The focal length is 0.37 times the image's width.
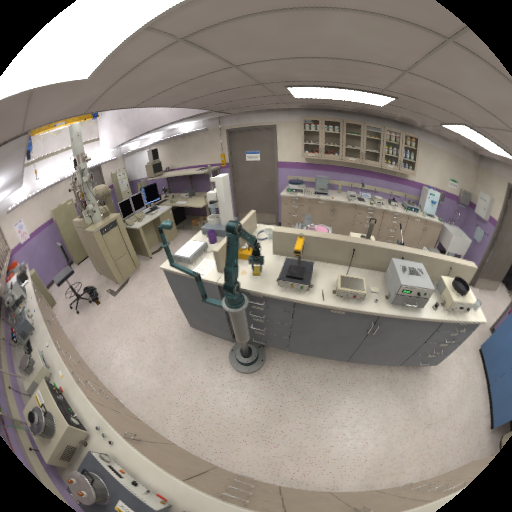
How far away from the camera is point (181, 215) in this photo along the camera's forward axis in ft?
14.56

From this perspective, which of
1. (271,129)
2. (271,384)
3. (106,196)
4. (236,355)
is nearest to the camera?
(271,384)

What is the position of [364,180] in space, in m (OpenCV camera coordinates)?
(2.025, -1.409, 2.919)

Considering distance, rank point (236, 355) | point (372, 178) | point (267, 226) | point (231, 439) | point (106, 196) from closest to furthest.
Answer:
1. point (231, 439)
2. point (236, 355)
3. point (267, 226)
4. point (372, 178)
5. point (106, 196)

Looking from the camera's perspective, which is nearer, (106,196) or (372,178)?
(372,178)

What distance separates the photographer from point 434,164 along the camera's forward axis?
6.854 feet

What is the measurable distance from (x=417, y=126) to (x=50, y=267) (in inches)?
334.56

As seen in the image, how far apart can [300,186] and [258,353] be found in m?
2.67

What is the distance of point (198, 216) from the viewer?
15.419 ft

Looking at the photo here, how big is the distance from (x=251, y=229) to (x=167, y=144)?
3863mm

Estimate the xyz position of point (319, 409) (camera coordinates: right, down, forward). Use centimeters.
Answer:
(57.1, 137.9, 122.9)

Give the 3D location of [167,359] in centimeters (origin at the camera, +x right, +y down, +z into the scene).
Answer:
(-98.3, 115.0, 171.4)

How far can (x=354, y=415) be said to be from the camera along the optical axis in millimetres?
1102

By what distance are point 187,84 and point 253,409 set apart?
2.93 m

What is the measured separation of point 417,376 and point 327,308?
5.245ft

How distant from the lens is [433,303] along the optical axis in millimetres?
955

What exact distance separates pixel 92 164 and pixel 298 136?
18.347ft

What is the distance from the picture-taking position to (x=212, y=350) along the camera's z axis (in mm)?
1836

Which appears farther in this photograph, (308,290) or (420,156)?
(420,156)

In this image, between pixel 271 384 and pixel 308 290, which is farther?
pixel 271 384

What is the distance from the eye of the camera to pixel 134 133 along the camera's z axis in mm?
3074

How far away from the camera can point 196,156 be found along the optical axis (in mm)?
3796

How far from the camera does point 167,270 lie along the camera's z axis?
5.048ft
